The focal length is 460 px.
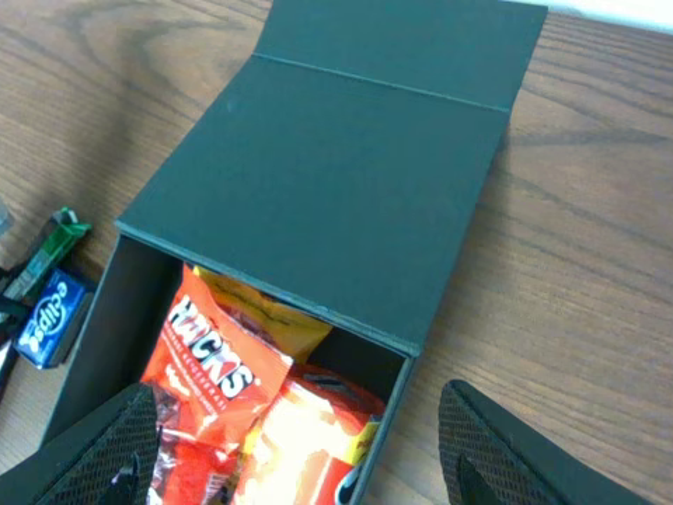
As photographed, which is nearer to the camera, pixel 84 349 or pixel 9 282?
pixel 84 349

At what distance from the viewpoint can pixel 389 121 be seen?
1.030 ft

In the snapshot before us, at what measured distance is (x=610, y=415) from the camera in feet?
0.93

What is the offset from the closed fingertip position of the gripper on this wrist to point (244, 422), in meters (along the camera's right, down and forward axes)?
(-0.044, 0.065, 0.167)

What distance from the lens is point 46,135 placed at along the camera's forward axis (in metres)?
0.40

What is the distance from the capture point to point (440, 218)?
0.27 meters

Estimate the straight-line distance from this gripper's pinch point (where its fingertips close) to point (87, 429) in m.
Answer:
0.04

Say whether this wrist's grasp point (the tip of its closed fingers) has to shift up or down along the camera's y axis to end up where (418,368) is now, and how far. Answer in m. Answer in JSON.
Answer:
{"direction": "down", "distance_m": 0.042}

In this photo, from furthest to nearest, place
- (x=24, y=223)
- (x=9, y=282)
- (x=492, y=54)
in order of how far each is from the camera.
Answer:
(x=24, y=223) > (x=9, y=282) > (x=492, y=54)

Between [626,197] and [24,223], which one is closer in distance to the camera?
[626,197]

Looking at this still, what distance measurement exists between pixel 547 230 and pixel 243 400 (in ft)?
0.71

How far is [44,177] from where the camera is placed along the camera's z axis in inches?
15.59

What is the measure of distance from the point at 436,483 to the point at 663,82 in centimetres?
28.8

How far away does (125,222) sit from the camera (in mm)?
275

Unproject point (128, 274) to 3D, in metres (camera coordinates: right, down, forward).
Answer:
(-0.142, 0.015, 0.297)

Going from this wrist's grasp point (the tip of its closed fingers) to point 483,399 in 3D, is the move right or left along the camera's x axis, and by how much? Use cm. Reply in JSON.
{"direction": "right", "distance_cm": 3.6}

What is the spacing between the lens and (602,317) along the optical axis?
11.43 inches

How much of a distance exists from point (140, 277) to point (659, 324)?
0.33 metres

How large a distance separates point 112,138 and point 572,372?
39.4 cm

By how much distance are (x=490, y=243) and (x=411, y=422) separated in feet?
0.42

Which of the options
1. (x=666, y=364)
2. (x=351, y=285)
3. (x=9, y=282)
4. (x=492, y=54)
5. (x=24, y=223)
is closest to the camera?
(x=351, y=285)

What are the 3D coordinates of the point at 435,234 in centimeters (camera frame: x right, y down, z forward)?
(5.5, -1.0, 26.6)

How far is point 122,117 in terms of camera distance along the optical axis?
15.16 inches

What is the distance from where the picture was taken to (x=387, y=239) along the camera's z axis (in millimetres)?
265

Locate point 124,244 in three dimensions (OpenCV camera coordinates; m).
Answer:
(-0.137, -0.005, 0.281)

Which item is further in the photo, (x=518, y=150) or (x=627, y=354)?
(x=518, y=150)

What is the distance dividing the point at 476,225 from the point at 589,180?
7.3 centimetres
